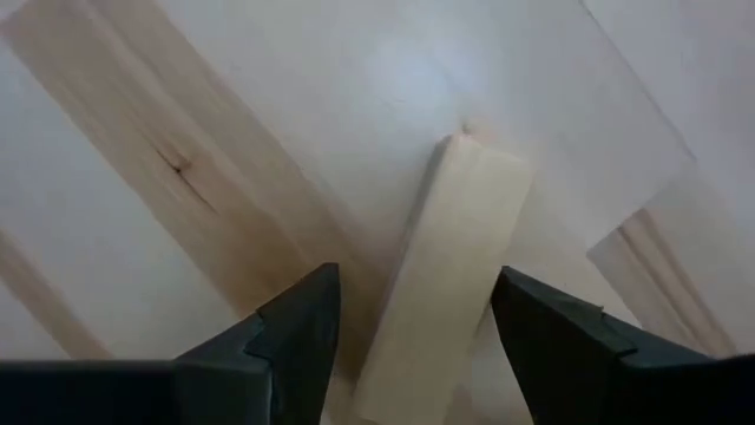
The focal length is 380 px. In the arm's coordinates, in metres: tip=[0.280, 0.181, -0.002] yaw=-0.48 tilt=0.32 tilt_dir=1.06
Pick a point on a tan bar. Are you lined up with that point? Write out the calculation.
Tan bar: pixel (442, 283)
Going straight down, the gripper lands at: (420, 280)
Offset right in the picture ≈ 0.005 m
Offset up in the picture ≈ 0.001 m
Picture right, in the arm's axes = (cos(yaw), sin(yaw)) = (cos(-0.48), sin(-0.48)) = (0.887, -0.462)
Picture up, in the arm's axes = (-sin(yaw), cos(yaw)) = (0.462, 0.887)
Move = offset right * picture right + offset up * picture up = 0.005 * (0.887, -0.462) + 0.001 * (0.462, 0.887) = (0.005, -0.001) m
Target = tip + move = (0.280, 0.181) + (0.005, -0.001) = (0.285, 0.180) m
Length of the move = sqrt(0.005^2 + (-0.001)^2) = 0.005 m
Lined up (within 0.02 m)? 0.005 < 0.02, so yes
